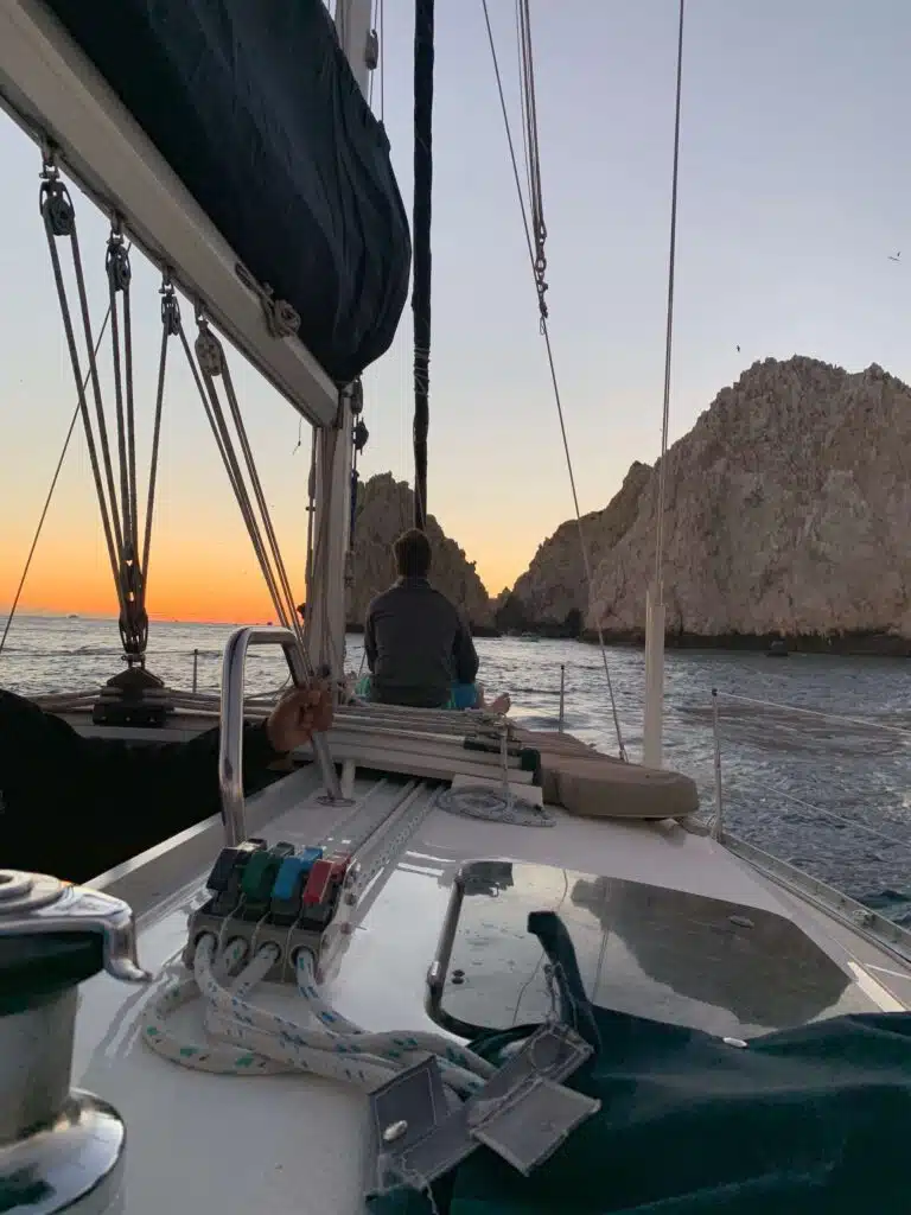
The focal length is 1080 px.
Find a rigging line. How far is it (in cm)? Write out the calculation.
Pixel: (62, 229)
Edges: (48, 163), (123, 611)
Apparent size = √((123 - 48)² + (611 - 163)²) = 454 px
Real size ≈ 96.3 cm
Distance from the camera = focal length · real size / apparent size = 1080 · 96.3 / 454 = 229.1 cm
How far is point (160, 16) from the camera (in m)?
2.09
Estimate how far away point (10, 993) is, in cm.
115.3
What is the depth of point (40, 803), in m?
2.89
